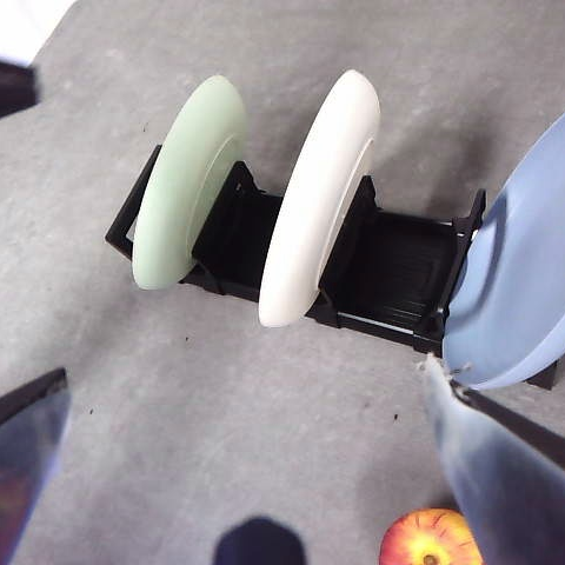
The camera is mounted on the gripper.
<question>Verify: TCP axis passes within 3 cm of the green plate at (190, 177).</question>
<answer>Nope.</answer>
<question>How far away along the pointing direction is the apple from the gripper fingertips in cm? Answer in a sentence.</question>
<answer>The gripper's remaining advance to be level with the apple is 12.6 cm.</answer>
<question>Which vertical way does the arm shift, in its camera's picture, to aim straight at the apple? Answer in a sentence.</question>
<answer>Per the wrist feed, pointing the jaws at the apple needs a move down.</answer>
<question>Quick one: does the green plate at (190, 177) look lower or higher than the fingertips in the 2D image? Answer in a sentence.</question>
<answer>The green plate at (190, 177) is higher in the 2D image.</answer>
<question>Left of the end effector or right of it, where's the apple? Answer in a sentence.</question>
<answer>Aligning the TCP with the apple requires a shift to the right.</answer>
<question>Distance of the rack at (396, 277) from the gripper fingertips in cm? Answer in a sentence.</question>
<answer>The distance separating the rack from the fingertips is 35.0 cm.</answer>
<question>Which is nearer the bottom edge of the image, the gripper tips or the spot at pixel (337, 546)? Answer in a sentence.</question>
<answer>The spot at pixel (337, 546) is closer to the bottom edge than the gripper tips.</answer>
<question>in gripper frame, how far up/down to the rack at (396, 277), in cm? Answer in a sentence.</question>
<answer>The TCP, moving up or down in the gripper frame to center on the rack at (396, 277), needs to go 9.1 cm down.</answer>
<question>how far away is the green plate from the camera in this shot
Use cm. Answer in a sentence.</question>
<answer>In this image, the depth of the green plate is roughly 39.9 cm.</answer>
